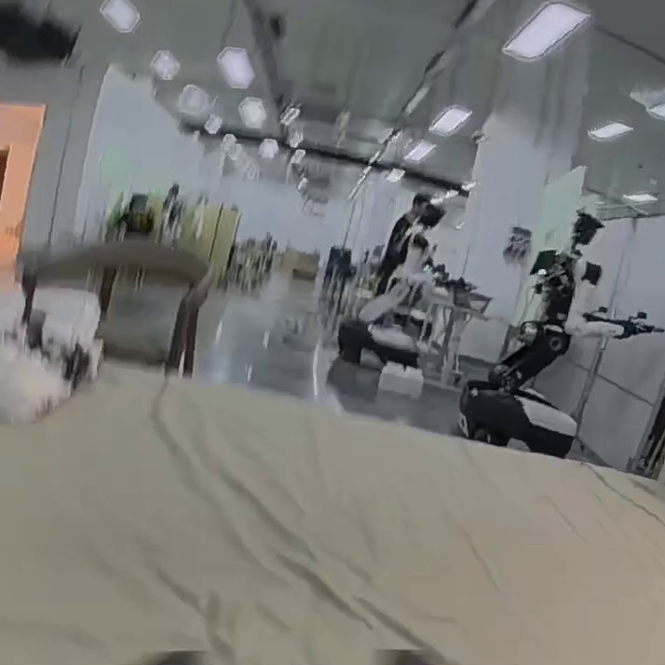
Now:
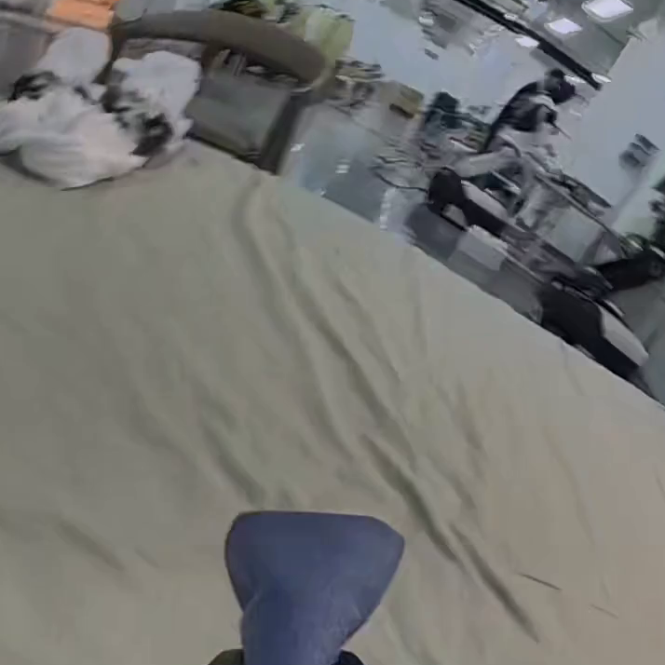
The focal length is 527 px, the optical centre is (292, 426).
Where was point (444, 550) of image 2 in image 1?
[350, 614]
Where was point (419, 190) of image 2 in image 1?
[332, 345]
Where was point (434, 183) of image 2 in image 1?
[342, 335]
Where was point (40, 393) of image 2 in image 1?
[32, 561]
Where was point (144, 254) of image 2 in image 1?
[88, 459]
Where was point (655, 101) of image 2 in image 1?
[520, 189]
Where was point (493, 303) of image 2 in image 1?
[389, 427]
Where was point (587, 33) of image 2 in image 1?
[442, 149]
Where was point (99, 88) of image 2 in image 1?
[24, 328]
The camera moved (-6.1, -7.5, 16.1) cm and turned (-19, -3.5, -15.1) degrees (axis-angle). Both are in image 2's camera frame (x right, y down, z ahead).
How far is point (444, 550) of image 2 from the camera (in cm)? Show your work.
Same point in image 1: (350, 614)
Lens distortion: too large to triangulate
Depth by eye ≈ 41.0 cm
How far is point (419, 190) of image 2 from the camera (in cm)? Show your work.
Same point in image 1: (332, 345)
Lens distortion: too large to triangulate
Depth by eye ≈ 437.4 cm
